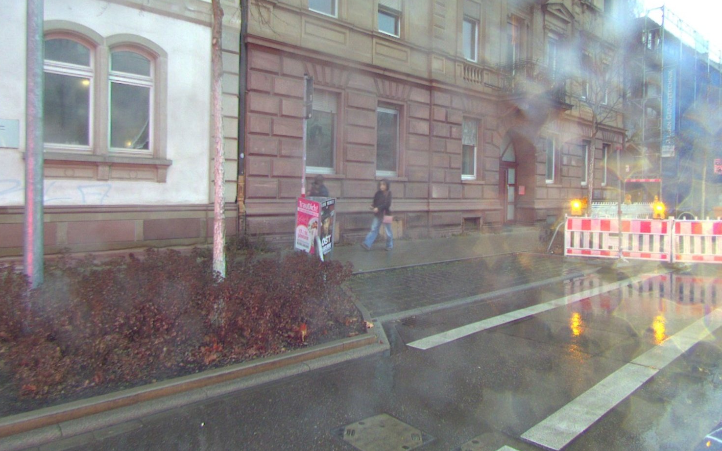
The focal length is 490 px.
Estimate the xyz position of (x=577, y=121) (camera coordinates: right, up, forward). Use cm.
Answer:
(876, 407, 2008)

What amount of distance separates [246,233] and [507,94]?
10092 mm

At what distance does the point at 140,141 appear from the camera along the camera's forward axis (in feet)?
28.6

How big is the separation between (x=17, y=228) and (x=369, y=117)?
790 cm

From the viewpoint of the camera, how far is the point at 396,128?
13.3 meters

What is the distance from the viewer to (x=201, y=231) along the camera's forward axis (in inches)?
370

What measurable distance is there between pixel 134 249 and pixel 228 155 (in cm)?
252

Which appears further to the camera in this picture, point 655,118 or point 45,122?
point 655,118

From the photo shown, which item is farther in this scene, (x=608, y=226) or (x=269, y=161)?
(x=608, y=226)

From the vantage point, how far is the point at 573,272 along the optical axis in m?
9.82

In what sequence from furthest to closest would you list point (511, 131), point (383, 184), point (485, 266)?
point (511, 131) > point (383, 184) > point (485, 266)

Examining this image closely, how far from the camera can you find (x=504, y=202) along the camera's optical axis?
18051 millimetres

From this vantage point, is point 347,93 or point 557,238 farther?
point 557,238

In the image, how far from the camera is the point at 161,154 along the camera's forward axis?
877 centimetres

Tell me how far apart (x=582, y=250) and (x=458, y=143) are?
4672 millimetres

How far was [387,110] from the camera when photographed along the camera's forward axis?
1298 cm

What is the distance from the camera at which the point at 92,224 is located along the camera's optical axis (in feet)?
26.3

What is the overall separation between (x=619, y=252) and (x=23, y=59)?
12.5 m

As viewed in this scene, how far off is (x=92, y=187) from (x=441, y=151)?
9.39 metres

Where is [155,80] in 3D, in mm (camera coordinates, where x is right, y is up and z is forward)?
(-3856, 2607, 8751)

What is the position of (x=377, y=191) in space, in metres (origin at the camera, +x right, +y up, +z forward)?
(0.37, 0.75, 11.04)

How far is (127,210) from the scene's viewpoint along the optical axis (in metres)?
8.42

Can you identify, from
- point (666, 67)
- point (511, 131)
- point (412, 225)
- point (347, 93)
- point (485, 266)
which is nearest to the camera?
point (485, 266)
